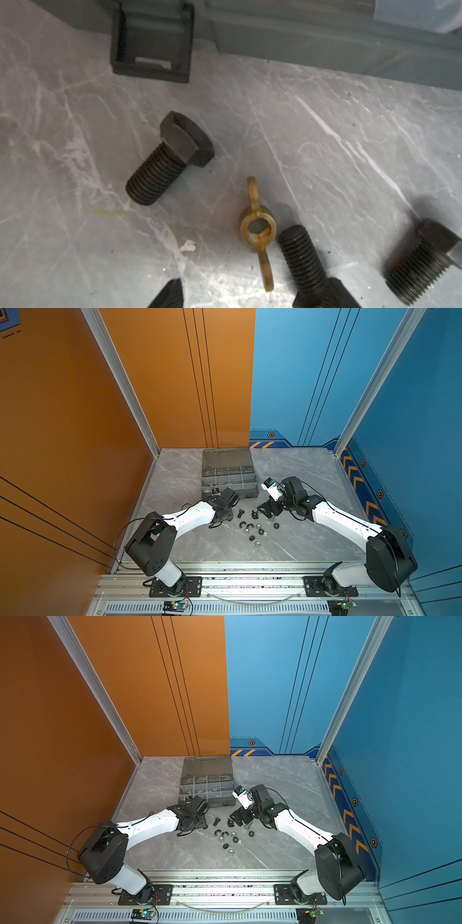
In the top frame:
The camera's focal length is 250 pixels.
**Question:** How far does the arm still need to advance before the fingertips are even with the matte black bolt at x=304, y=271? (in centimeters) Return JSON.
**Answer:** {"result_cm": 1.8}

**Question:** how far r the fingers from the brass wing nut at x=257, y=228
(in centimeters) Return JSON.
**Answer:** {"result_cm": 3.6}

**Question:** Where does the matte black bolt at x=304, y=271 sit, left or right, with respect to the gripper? Return JSON.
**Answer:** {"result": "right"}

